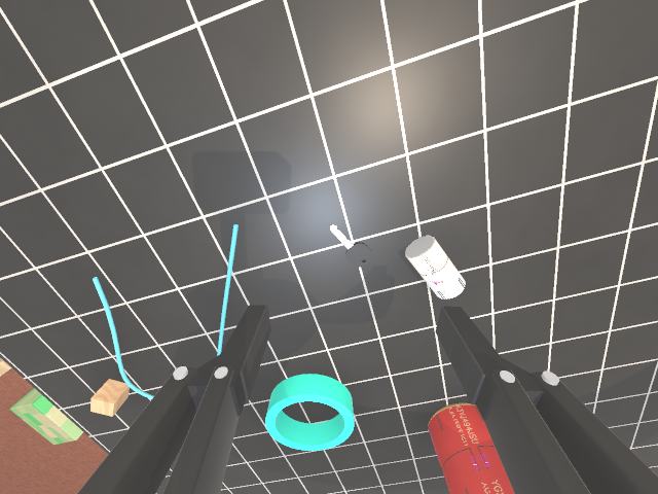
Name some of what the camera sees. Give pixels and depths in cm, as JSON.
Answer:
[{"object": "block", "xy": [109, 397], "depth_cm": 26.1}, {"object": "key", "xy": [354, 249], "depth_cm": 20.8}, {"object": "battery", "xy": [435, 267], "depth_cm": 18.9}, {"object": "can", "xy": [467, 452], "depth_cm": 24.5}]

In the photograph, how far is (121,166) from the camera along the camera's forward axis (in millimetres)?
185

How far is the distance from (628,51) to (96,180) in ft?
1.239

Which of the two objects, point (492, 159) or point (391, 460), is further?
point (391, 460)

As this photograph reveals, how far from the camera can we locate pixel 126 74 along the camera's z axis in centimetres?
16.2

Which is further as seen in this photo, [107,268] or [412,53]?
[107,268]

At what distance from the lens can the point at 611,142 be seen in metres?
0.177

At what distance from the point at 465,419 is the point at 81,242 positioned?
41.2 cm

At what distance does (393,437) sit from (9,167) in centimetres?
46.4

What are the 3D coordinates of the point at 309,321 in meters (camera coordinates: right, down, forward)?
(-0.019, 0.073, 0.243)

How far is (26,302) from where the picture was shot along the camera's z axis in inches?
9.23

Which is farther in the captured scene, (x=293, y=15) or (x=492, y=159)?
(x=492, y=159)

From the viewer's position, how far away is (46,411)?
1.124 m

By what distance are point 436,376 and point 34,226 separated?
1.319ft

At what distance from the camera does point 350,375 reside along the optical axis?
27.2 cm

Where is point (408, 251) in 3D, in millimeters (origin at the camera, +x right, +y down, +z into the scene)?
(65, 4, 200)

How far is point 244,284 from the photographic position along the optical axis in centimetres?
22.6

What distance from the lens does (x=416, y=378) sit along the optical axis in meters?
0.273
